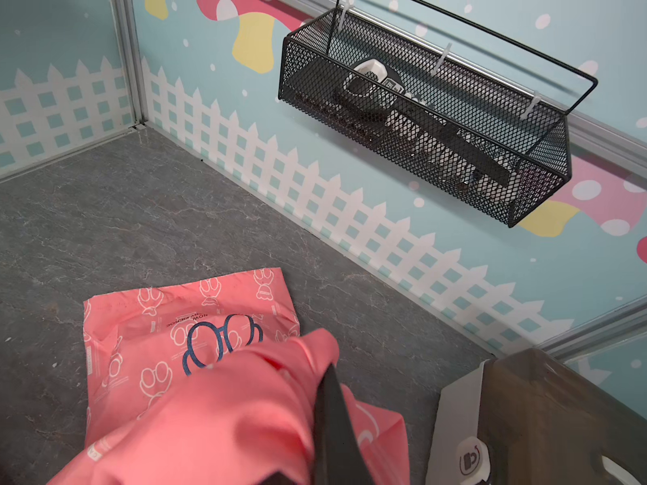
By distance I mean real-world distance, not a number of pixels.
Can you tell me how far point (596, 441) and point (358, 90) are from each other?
511 millimetres

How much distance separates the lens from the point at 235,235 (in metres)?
0.632

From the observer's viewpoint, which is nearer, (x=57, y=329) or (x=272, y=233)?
(x=57, y=329)

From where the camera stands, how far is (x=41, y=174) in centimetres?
54.9

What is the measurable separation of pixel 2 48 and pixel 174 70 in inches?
12.32

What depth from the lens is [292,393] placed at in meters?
0.079

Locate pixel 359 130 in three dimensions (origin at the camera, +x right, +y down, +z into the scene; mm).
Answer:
(49, -146, 380)

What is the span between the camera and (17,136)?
1.836ft

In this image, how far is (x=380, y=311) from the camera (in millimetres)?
645

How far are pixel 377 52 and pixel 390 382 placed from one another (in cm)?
55.3

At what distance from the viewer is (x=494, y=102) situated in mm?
422

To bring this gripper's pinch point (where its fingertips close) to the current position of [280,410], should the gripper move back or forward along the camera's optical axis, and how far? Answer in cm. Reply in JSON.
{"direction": "back", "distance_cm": 2.8}

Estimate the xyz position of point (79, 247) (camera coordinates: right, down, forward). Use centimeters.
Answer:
(-46.6, 1.0, 48.6)

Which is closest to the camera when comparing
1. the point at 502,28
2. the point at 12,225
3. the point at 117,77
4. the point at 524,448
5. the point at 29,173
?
the point at 524,448

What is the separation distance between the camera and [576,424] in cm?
36.7

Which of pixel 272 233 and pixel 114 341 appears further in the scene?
pixel 272 233

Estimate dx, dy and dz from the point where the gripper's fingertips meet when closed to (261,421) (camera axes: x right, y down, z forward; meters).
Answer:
(-0.009, -0.008, -0.031)

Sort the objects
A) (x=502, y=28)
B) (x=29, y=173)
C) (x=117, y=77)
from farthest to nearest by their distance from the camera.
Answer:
(x=117, y=77) > (x=29, y=173) > (x=502, y=28)

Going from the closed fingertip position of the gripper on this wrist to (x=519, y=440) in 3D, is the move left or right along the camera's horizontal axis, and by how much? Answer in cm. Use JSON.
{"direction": "right", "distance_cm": 23.9}

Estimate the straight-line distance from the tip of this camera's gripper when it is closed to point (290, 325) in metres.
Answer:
0.444

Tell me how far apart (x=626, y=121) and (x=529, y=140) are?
11.2cm

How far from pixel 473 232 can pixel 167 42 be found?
0.820m

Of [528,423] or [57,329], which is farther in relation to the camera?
[57,329]

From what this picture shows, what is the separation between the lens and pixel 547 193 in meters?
0.322

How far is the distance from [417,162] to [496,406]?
1.110 feet

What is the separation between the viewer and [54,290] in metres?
0.430

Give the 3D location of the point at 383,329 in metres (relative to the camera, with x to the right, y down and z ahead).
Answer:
(0.130, 0.178, 0.616)
